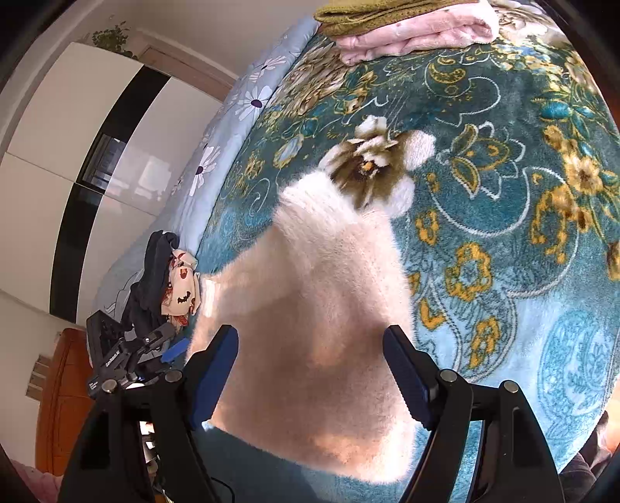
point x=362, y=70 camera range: 29 centimetres
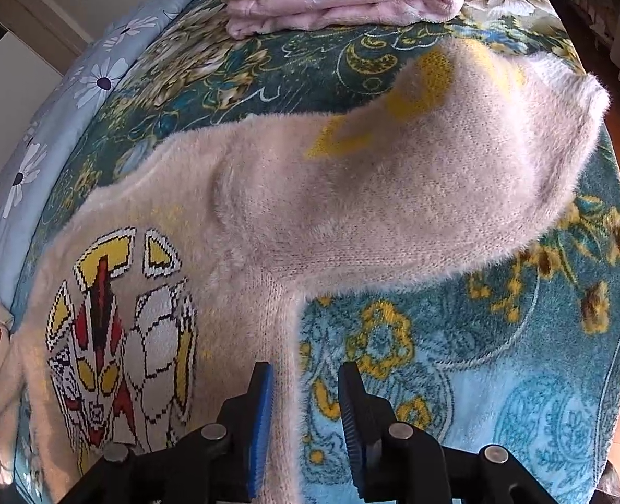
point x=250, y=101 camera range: 28 centimetres
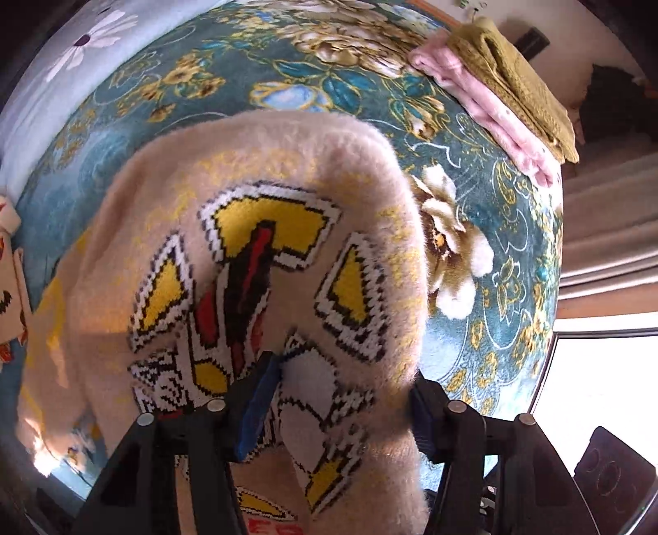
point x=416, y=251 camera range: 10 centimetres
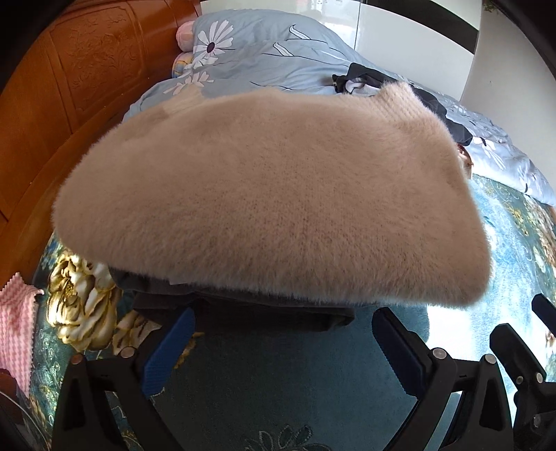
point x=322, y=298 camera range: 9 centimetres
